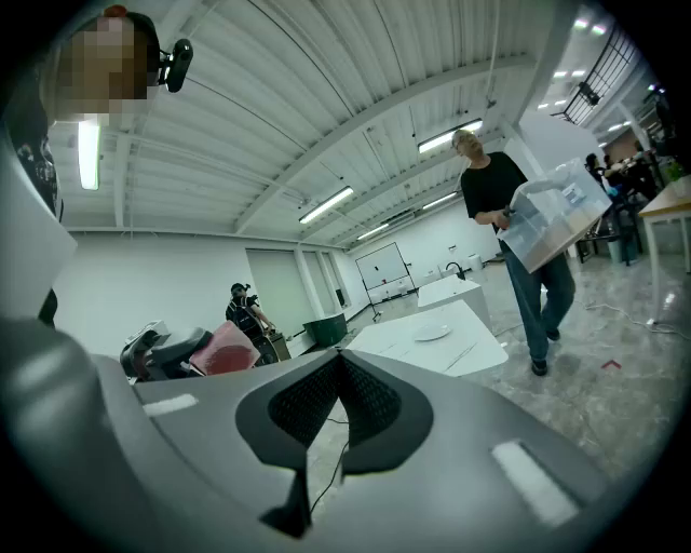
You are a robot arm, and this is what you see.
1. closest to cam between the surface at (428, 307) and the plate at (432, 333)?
The plate at (432, 333)
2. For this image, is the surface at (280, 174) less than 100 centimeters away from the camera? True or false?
False
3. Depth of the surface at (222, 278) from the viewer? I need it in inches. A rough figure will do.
99 inches
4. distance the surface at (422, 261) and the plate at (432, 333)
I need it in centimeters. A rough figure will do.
518 centimeters
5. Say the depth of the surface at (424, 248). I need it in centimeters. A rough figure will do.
519 centimeters
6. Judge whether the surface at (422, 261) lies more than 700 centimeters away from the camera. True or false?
False
